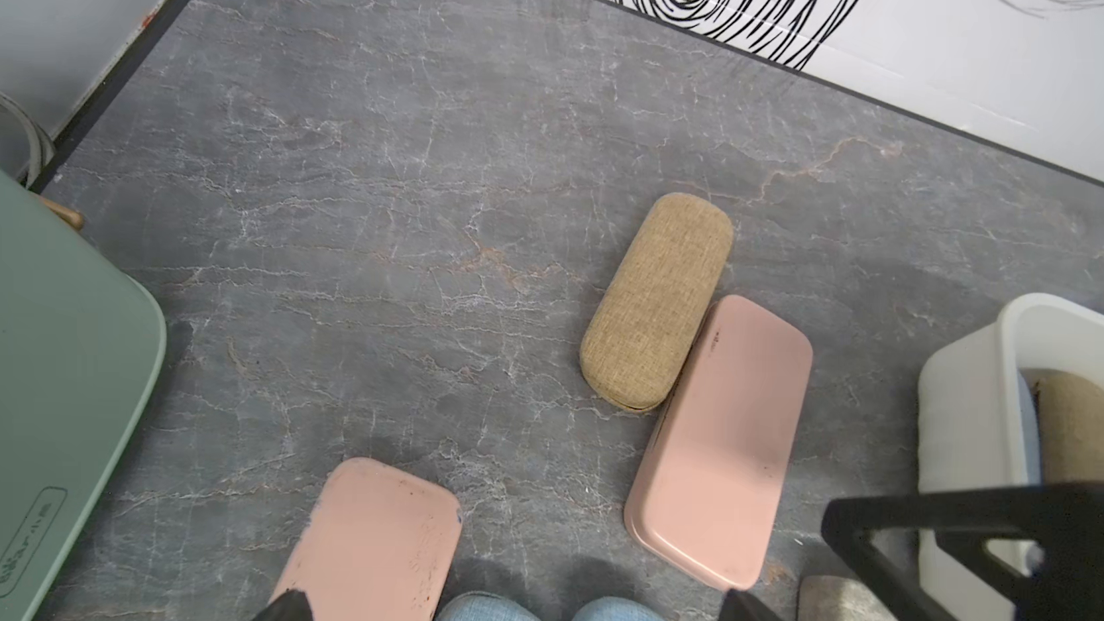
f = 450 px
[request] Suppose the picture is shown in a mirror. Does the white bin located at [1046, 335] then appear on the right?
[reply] No
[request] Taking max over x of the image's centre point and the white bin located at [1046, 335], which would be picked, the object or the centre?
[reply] The object
